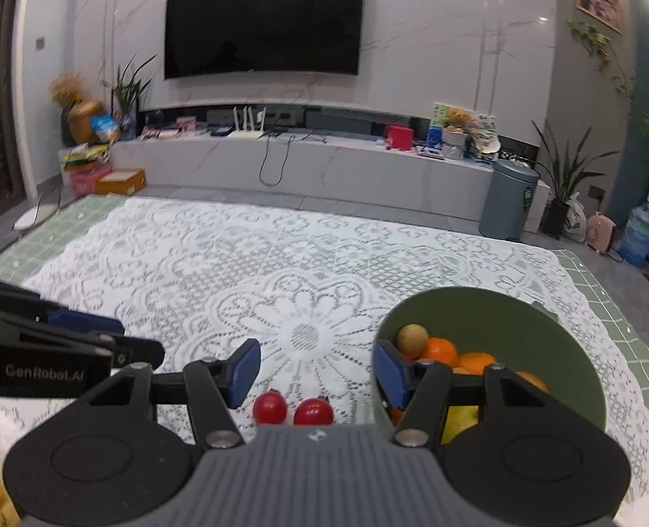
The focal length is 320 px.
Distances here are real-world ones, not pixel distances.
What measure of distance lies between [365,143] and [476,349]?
165.0cm

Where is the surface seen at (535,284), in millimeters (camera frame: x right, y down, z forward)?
(340, 32, 438)

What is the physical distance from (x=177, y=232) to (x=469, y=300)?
449 mm

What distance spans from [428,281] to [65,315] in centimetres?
41.1

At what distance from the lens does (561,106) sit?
1462mm

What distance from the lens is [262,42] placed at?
1505 millimetres

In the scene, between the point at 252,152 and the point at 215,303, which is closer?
the point at 215,303

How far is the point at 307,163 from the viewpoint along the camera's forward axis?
169.9cm

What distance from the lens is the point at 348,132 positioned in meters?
1.89

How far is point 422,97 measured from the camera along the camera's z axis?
5.393ft

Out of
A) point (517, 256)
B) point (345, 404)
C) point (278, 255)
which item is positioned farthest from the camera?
point (517, 256)

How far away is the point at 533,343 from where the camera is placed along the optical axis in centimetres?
25.2

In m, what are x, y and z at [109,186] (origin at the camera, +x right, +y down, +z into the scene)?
(-1.382, -0.504, 1.702)

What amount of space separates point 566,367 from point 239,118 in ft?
6.62

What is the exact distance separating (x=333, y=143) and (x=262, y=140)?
38.7cm

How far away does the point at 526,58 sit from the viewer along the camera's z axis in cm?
137.3

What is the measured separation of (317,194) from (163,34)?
1547 mm

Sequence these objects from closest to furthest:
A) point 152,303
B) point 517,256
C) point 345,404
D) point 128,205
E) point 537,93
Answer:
point 345,404
point 152,303
point 517,256
point 128,205
point 537,93

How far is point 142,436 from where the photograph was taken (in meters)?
0.05

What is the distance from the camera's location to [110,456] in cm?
4.1

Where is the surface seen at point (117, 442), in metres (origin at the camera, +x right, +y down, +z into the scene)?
(-0.040, 0.035, 0.046)

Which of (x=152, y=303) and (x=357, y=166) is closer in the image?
(x=152, y=303)

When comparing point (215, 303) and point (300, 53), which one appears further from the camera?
point (300, 53)
